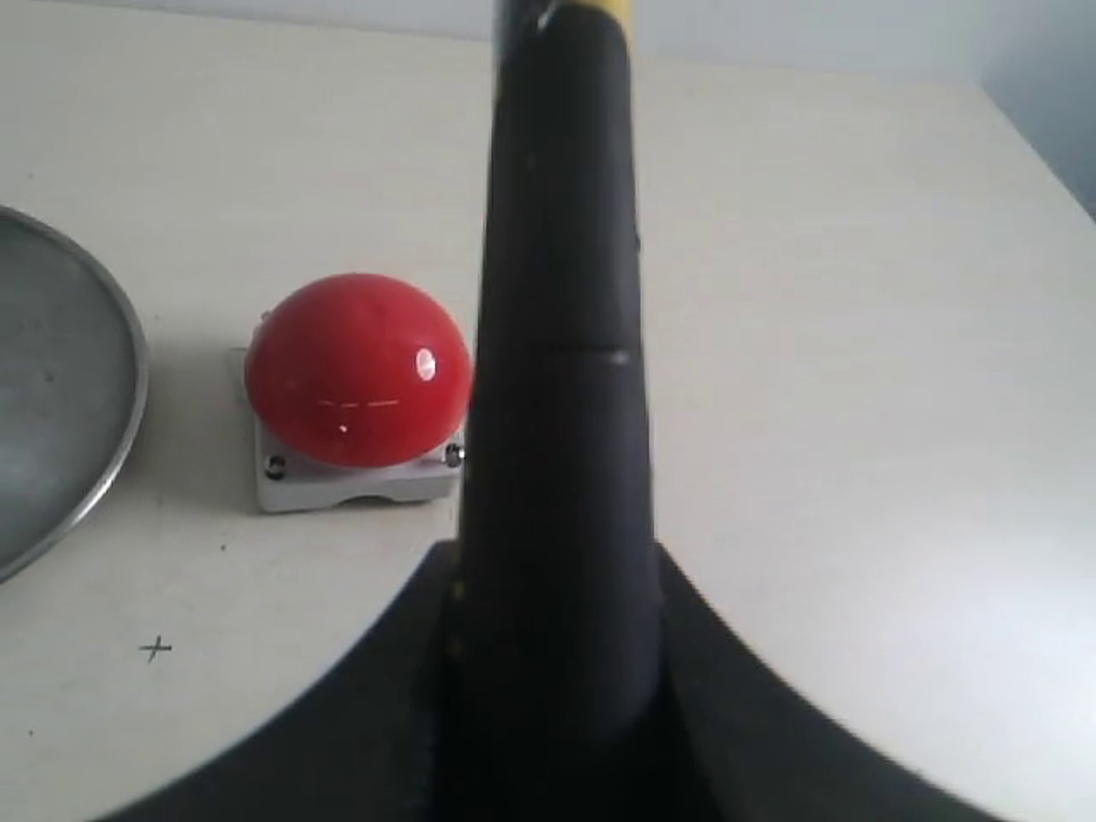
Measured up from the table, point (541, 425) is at 263 millimetres.
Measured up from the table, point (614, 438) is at 264 millimetres.
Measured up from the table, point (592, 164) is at 272 millimetres.
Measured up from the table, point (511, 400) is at 262 millimetres.
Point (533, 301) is 266 millimetres above the table.
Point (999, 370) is 0 millimetres above the table.
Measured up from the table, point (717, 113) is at 0 millimetres.
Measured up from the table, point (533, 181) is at 269 millimetres.
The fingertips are 221 millimetres off the table.
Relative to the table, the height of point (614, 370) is 266 millimetres.
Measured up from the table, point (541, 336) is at 265 millimetres.
